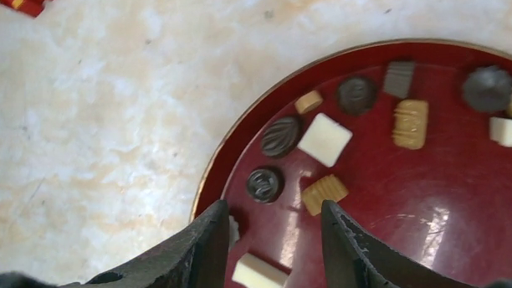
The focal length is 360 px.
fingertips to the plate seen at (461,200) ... 16 cm.
